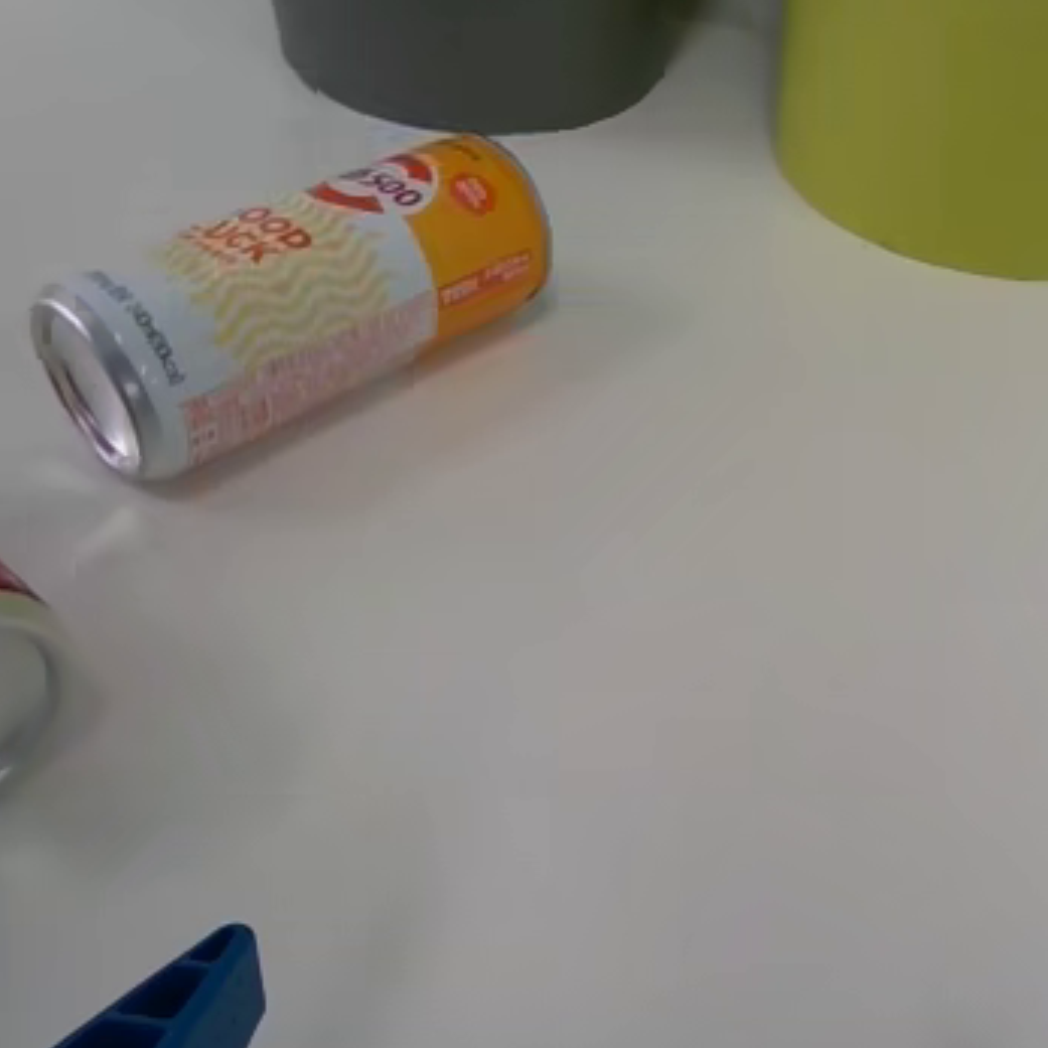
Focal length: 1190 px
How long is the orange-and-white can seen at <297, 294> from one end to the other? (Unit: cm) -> around 14.1 cm
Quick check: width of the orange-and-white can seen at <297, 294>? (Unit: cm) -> around 5.3 cm
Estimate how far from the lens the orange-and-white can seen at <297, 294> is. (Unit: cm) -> around 29.6 cm
